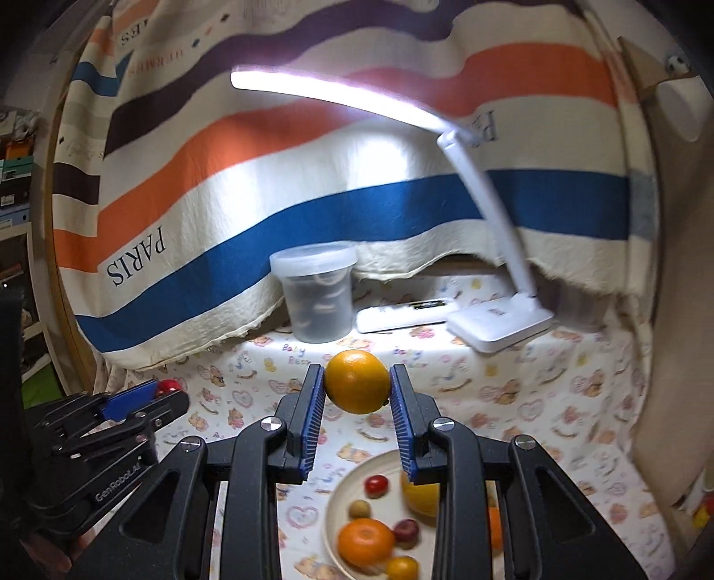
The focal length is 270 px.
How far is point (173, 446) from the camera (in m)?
0.309
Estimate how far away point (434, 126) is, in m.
0.208
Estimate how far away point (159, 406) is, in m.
0.132
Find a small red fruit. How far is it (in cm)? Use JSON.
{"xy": [378, 484], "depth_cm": 24.7}
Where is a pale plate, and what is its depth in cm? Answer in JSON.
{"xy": [390, 508], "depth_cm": 22.7}
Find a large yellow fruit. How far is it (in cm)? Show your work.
Position in the image: (355, 377)
Opposite edges: (324, 381), (389, 381)
Size in pixels = 389 - 324 = 65 px
True size ≈ 2.7 cm
Depth = focal length × true size / size in pixels = 270 × 2.7 / 65 = 11.2 cm
